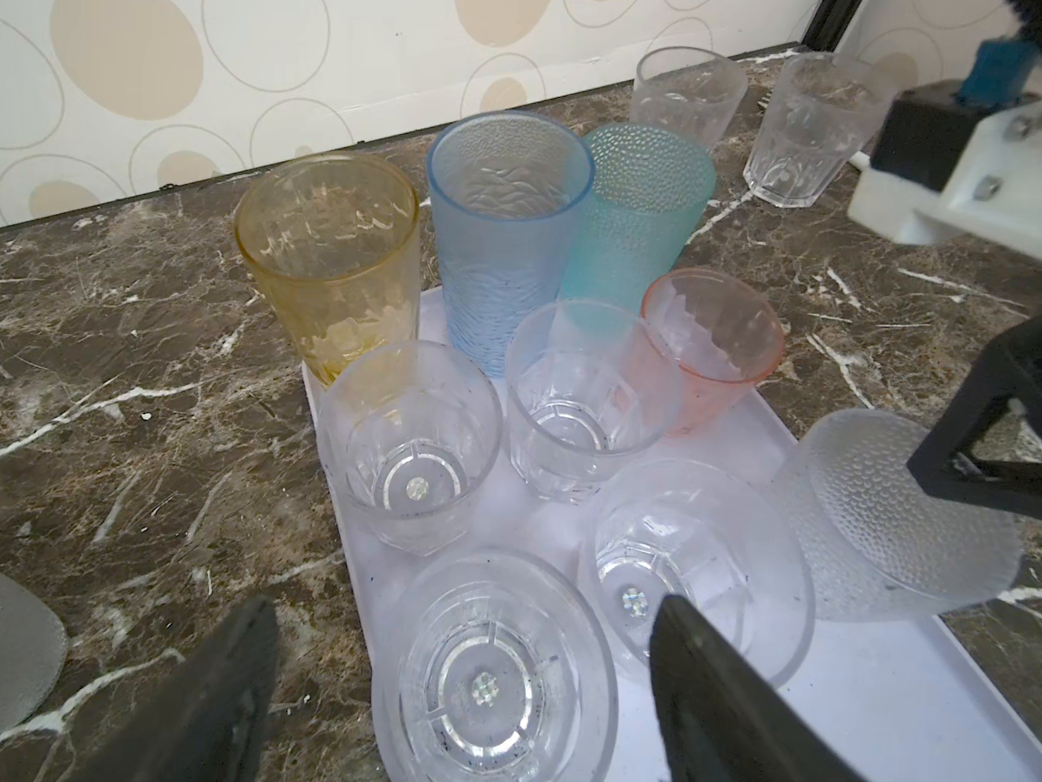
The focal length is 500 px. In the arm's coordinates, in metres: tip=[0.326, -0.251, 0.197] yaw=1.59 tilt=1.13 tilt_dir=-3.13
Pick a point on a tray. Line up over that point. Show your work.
Tray: at (890, 689)
Where the gripper would land: (450, 711)
Offset right in the picture ≈ 0.213 m
Offset up in the picture ≈ 0.005 m
Picture right, in the arm's axes = (cos(yaw), sin(yaw)) = (cos(1.59), sin(1.59)) = (-0.019, 1.000)
Picture up, in the arm's axes = (-sin(yaw), cos(yaw)) = (-1.000, -0.019)
Move = offset right × picture right + offset up × picture up = 0.213 × (-0.019, 1.000) + 0.005 × (-1.000, -0.019) = (-0.009, 0.213) m
New position = tip + move = (0.326, -0.251) + (-0.009, 0.213) = (0.317, -0.038) m
Length of the move = √((-0.009)² + 0.213²) = 0.213 m
Already lined up (within 0.02 m)? 0.213 ≥ 0.02, so no
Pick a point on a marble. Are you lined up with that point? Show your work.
Marble: at (32, 392)
Where the gripper would land: (450, 711)
Offset right in the picture ≈ -0.288 m
Offset up in the picture ≈ 0.174 m
Picture right, in the arm's axes = (cos(yaw), sin(yaw)) = (cos(1.59), sin(1.59)) = (-0.019, 1.000)
Picture up, in the arm's axes = (-sin(yaw), cos(yaw)) = (-1.000, -0.019)
Move = offset right × picture right + offset up × picture up = -0.288 × (-0.019, 1.000) + 0.174 × (-1.000, -0.019) = (-0.169, -0.291) m
New position = tip + move = (0.326, -0.251) + (-0.169, -0.291) = (0.157, -0.542) m
Length of the move = √((-0.169)² + (-0.291)²) = 0.337 m
Lined up (within 0.02 m)? 0.337 ≥ 0.02, so no
